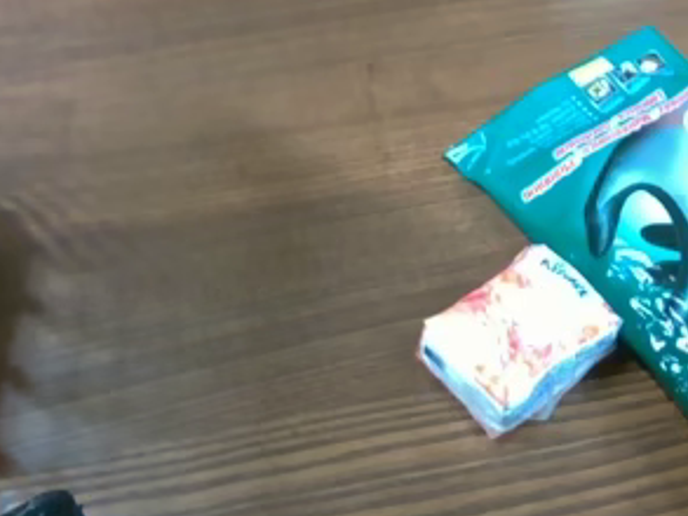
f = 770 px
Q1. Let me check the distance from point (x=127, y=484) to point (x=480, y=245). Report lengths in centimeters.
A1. 18.5 cm

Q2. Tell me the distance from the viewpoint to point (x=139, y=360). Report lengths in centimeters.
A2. 35.0 cm

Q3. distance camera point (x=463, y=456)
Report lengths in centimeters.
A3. 30.7 cm

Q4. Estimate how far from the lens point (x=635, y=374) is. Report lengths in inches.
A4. 12.6 in

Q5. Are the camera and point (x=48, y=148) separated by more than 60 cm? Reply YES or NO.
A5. NO

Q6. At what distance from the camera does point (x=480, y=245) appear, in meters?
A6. 0.371 m

